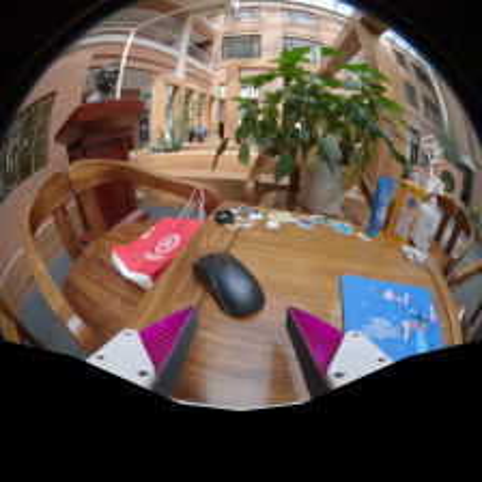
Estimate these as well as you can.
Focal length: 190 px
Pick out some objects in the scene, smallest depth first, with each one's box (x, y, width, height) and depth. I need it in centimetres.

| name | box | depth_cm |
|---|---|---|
| black computer mouse | [192, 252, 73, 66] | 23.6 |
| blue tube | [366, 176, 28, 61] | 33.8 |
| wooden chair | [62, 159, 160, 183] | 40.4 |
| small black object | [215, 211, 20, 13] | 41.6 |
| sticker | [334, 222, 19, 13] | 43.9 |
| sticker | [297, 215, 19, 13] | 44.7 |
| sticker | [310, 215, 24, 11] | 46.1 |
| red paper bag | [112, 217, 90, 73] | 47.4 |
| potted plant | [232, 47, 175, 168] | 65.0 |

